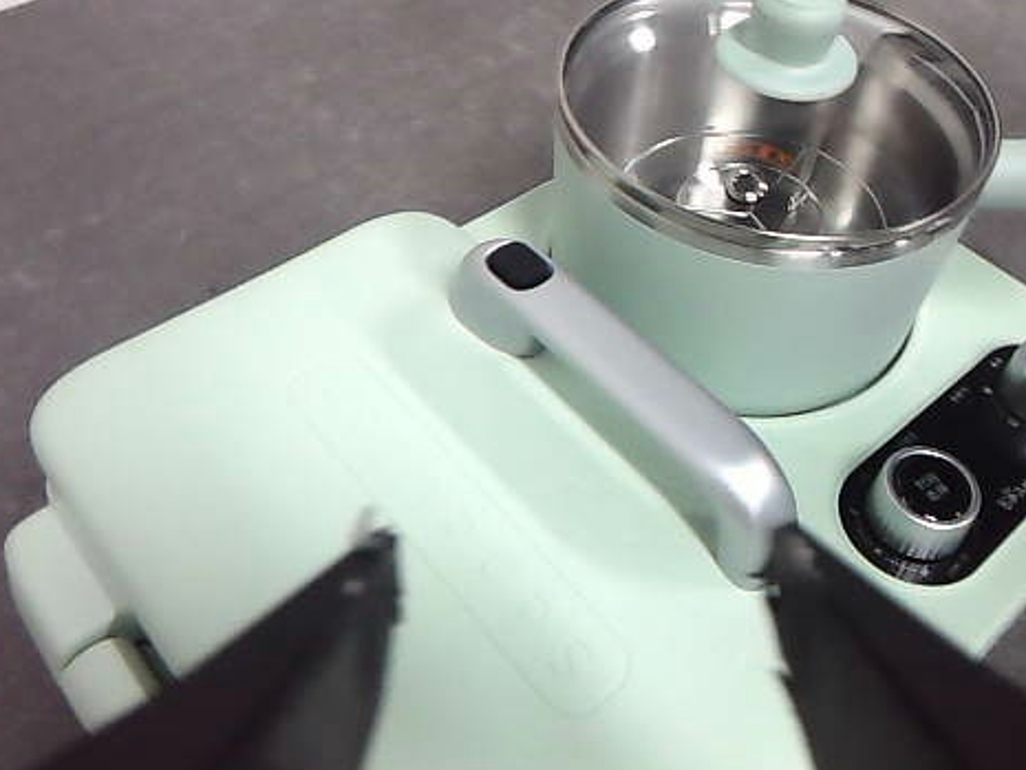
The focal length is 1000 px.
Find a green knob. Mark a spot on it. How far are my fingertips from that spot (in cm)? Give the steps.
Where the fingertips would meet: at (593, 559), depth ≈ 12.3 cm
Green knob: at (786, 51), depth ≈ 33.5 cm
Forward = object depth - fingertip depth = 33.5 - 12.3 = 21.2 cm
Right of the fingertips ≈ 6.6 cm
Down from the fingertips ≈ -11.9 cm
Distance = √(forward² + right² + down²) = √(21.2² + 6.6² + (-11.9)²) = 25.2 cm
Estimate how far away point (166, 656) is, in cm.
27.9
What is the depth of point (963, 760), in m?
0.073
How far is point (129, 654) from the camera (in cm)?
28.6
